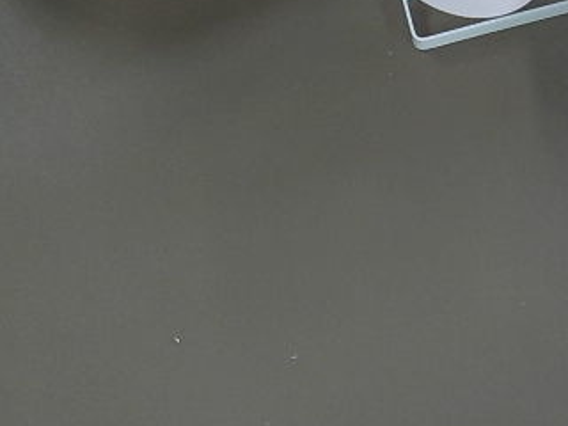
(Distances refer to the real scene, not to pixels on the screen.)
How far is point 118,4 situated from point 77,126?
6.7 centimetres

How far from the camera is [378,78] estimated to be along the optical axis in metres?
0.409

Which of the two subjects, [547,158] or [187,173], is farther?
[187,173]

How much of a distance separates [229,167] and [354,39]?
0.294 ft

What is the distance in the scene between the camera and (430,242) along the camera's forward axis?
394 millimetres

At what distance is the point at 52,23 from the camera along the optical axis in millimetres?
446

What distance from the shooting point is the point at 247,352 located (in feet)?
1.328

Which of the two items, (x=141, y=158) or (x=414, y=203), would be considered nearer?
(x=414, y=203)

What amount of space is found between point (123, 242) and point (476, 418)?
0.192m

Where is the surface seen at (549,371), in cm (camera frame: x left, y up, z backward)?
(-12.3, -7.4, -37.6)

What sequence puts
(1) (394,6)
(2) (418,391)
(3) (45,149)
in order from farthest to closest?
(3) (45,149) → (1) (394,6) → (2) (418,391)

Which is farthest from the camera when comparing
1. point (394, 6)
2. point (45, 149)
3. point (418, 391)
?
point (45, 149)

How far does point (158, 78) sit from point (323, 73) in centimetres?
8.5

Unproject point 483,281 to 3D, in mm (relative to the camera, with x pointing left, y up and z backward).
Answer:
(-95, -33, -387)

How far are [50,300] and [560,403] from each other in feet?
0.827

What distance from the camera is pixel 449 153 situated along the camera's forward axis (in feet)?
1.303

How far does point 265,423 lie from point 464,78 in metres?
0.193

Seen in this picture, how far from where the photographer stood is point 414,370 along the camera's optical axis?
38.8cm

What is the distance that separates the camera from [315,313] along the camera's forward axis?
40.1cm

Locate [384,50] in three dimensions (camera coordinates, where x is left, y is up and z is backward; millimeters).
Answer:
(-50, 82, -410)

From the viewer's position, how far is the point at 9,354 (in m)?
0.428

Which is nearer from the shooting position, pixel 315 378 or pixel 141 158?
pixel 315 378

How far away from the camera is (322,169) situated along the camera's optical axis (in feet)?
1.340
